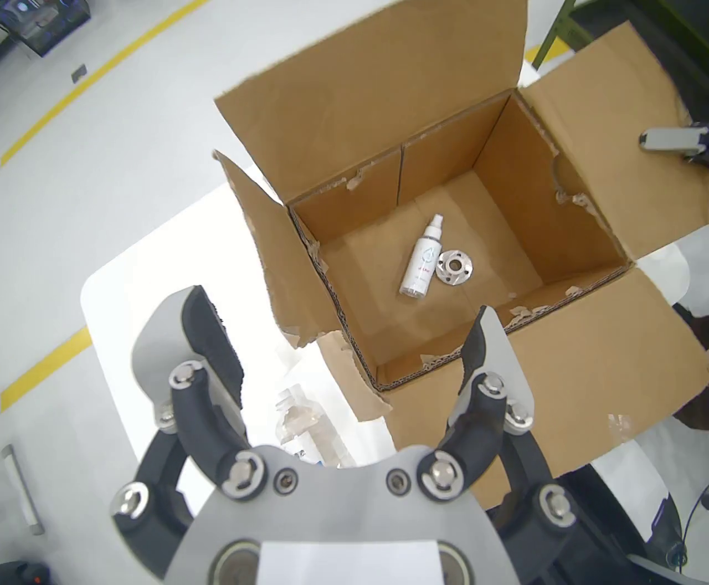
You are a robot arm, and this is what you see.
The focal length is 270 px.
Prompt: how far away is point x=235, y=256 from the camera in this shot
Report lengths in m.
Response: That's 0.479 meters.

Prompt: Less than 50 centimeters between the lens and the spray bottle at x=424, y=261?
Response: Yes.

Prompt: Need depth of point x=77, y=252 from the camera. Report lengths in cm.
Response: Somewhere near 125.0 centimeters.

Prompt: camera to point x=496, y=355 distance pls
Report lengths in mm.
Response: It's about 94 millimeters away.

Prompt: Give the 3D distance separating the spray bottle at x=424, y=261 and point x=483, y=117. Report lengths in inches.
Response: approx 7.6 inches

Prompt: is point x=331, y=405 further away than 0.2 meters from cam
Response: Yes.

